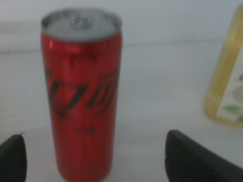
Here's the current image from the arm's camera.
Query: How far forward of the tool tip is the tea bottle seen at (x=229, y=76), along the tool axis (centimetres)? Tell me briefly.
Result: The approach-axis offset between the TCP and the tea bottle seen at (x=229, y=76) is 13.6 centimeters.
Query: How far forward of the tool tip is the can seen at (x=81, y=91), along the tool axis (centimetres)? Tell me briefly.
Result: The approach-axis offset between the TCP and the can seen at (x=81, y=91) is 3.7 centimeters.
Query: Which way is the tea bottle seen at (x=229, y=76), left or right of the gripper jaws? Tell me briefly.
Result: Relative to the end effector, the tea bottle seen at (x=229, y=76) falls on the right.
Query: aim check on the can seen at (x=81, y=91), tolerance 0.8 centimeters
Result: no
